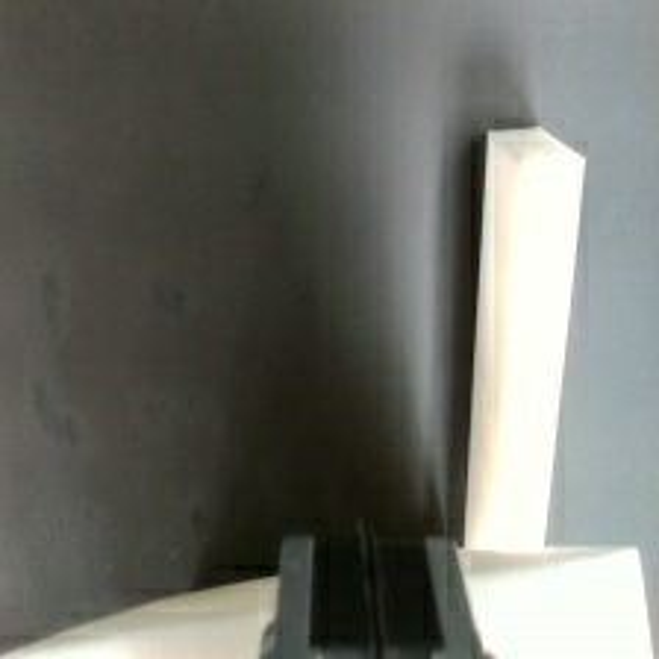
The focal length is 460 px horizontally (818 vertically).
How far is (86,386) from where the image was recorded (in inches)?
7.30

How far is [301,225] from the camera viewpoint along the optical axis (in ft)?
0.588

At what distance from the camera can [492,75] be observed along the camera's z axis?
17.3cm

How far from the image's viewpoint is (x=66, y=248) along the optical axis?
17.3 cm

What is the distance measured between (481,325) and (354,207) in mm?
59

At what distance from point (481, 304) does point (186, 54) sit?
0.124m

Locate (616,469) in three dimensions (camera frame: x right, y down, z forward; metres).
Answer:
(0.133, 0.039, 0.220)

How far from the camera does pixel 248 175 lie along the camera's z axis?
173 millimetres

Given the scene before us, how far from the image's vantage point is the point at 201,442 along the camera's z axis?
0.196 m

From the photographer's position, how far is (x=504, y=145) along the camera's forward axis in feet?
0.547

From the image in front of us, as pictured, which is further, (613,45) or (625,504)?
(625,504)

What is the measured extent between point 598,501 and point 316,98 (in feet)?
0.564

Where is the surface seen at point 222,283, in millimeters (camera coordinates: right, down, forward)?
(-44, -9, 181)

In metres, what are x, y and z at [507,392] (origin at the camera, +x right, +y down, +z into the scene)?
(0.063, 0.014, 0.170)

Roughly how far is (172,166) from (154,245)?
0.062ft

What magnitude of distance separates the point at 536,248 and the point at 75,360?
173 millimetres

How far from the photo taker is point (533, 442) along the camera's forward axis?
175mm

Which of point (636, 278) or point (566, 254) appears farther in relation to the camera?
point (636, 278)

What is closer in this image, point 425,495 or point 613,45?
point 613,45

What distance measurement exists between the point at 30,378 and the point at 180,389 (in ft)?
0.186

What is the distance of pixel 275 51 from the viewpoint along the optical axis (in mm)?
164
